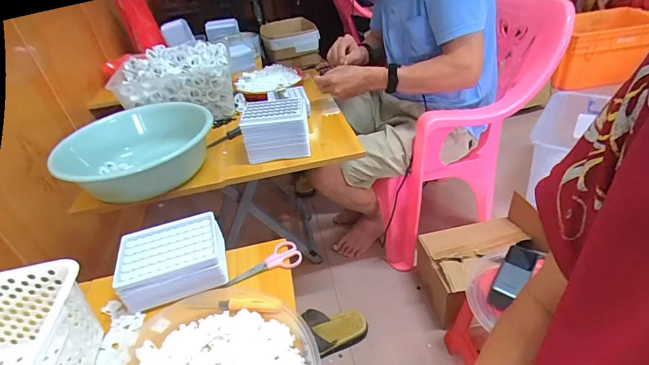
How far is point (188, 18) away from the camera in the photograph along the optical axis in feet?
3.900

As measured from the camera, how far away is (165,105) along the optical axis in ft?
2.438

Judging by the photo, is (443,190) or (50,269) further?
(443,190)

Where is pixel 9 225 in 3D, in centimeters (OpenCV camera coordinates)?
(-67.6, 9.3, 76.8)

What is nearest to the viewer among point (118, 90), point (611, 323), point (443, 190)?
point (611, 323)

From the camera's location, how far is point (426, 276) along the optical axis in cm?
105.2

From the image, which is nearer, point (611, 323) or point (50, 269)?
point (611, 323)

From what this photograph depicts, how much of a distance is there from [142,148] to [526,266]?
80.9cm

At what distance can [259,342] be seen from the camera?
0.413 m

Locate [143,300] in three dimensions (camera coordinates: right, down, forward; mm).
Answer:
(-236, 154, 466)

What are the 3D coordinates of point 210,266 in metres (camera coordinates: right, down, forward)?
(-0.149, 0.110, 0.470)

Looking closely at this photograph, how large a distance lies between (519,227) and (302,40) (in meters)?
0.982

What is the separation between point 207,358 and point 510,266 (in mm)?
570

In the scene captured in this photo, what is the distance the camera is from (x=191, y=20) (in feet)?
3.927

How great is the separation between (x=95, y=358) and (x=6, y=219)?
1.783 ft

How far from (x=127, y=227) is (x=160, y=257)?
2.500 ft

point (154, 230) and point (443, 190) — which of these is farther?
point (443, 190)

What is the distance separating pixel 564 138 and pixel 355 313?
3.678 ft

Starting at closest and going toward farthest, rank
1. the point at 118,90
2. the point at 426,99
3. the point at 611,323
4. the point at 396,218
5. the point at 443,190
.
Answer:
the point at 611,323 → the point at 118,90 → the point at 426,99 → the point at 396,218 → the point at 443,190

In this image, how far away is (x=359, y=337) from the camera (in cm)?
92.8

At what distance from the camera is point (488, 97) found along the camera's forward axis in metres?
0.968

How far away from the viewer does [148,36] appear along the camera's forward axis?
4.065 feet

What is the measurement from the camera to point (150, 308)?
47.6 cm
